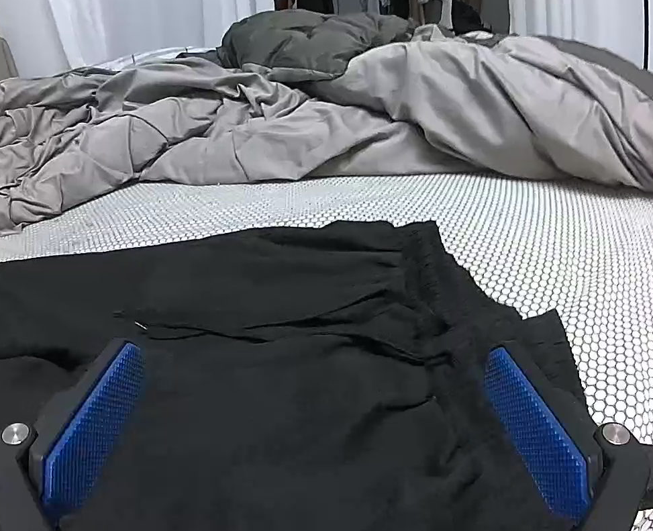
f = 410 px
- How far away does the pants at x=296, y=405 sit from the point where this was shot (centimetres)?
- 23.3 cm.
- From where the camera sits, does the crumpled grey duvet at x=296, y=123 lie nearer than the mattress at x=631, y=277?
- No.
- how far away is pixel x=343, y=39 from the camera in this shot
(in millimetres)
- 710 mm.
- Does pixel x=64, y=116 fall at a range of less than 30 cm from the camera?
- No.
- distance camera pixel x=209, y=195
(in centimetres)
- 66.7 cm.
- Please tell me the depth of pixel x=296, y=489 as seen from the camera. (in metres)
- 0.184 m.
